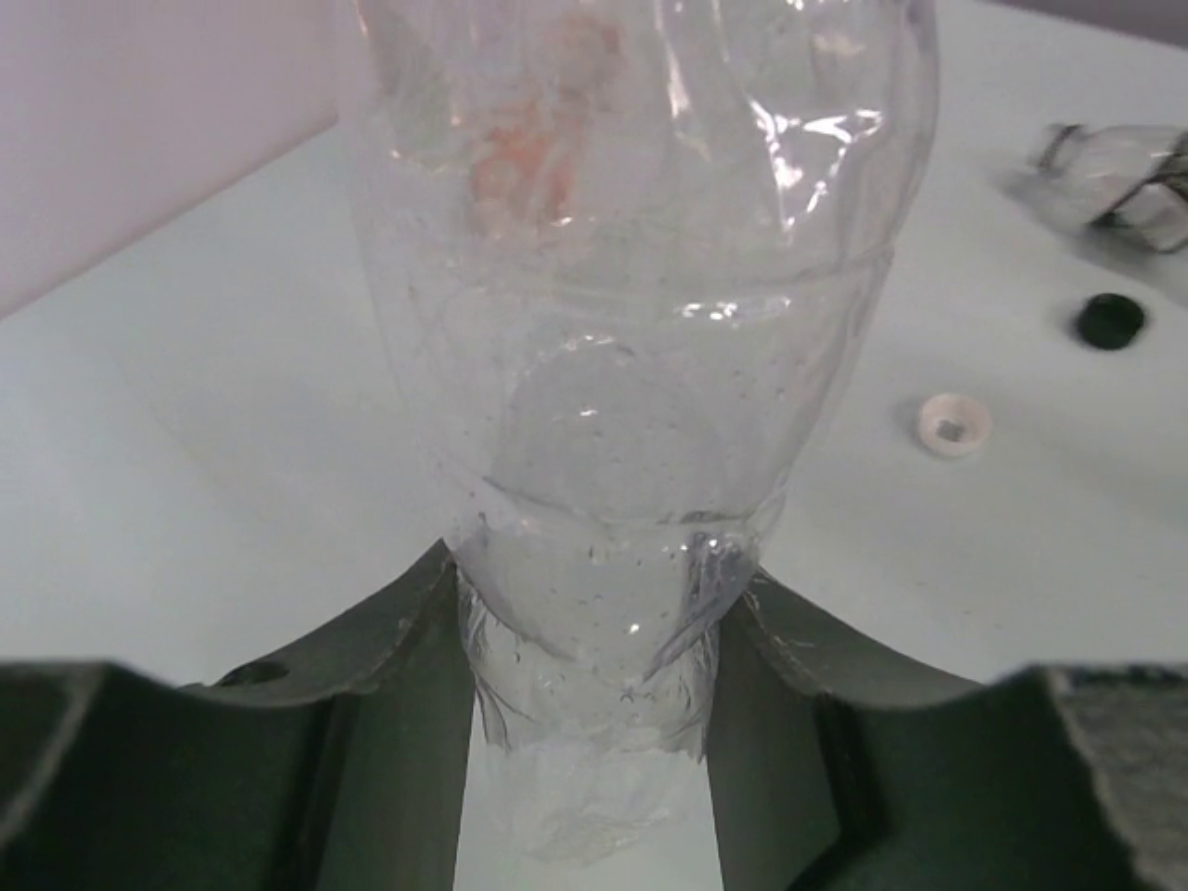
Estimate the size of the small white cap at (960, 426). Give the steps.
True size ≈ 3.6 cm
Opposite edges: (917, 426), (992, 426)
Size in pixels = 992 - 917 = 75 px
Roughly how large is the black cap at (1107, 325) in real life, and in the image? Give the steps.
True size ≈ 3.1 cm
Opposite edges: (1097, 348), (1123, 295)
Size in pixels = sqrt((1123 - 1097)^2 + (348 - 295)^2) = 59 px
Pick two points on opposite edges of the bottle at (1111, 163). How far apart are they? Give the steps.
True size ≈ 5.2 cm
Opposite edges: (1110, 226), (1112, 127)
Size in pixels = sqrt((1112 - 1110)^2 + (226 - 127)^2) = 99 px
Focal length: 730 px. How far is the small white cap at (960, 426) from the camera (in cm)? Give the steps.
Distance = focal length * true size / size in pixels = 730 * 3.6 / 75 = 35.0 cm
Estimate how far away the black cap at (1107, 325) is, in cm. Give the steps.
Distance = focal length * true size / size in pixels = 730 * 3.1 / 59 = 38.4 cm
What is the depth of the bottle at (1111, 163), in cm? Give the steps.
Distance = focal length * true size / size in pixels = 730 * 5.2 / 99 = 38.3 cm
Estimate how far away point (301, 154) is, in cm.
58.3
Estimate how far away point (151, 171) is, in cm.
53.4
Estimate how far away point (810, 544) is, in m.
0.332
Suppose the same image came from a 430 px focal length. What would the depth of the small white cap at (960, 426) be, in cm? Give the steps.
Distance = focal length * true size / size in pixels = 430 * 3.6 / 75 = 20.6 cm
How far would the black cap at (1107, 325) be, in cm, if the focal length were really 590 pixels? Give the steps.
Distance = focal length * true size / size in pixels = 590 * 3.1 / 59 = 31.0 cm
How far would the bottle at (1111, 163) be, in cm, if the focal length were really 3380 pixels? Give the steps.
Distance = focal length * true size / size in pixels = 3380 * 5.2 / 99 = 177.5 cm
